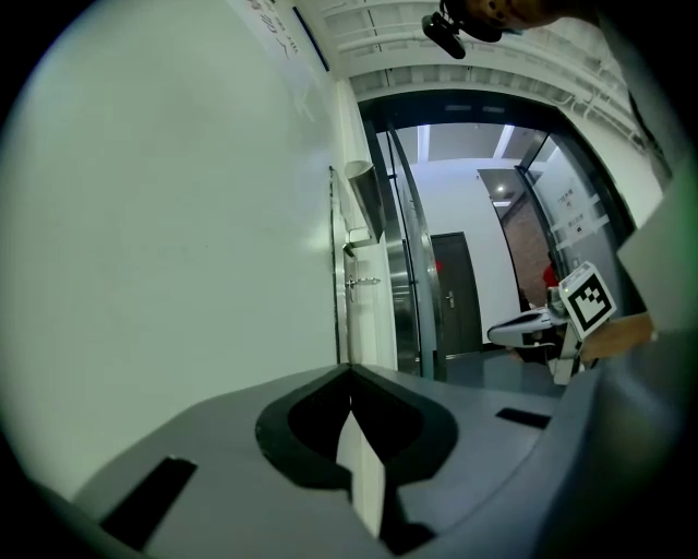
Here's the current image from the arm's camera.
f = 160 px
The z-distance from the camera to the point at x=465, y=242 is 9 ft.
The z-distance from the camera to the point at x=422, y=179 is 11 ft.
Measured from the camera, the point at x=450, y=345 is 8 ft away.
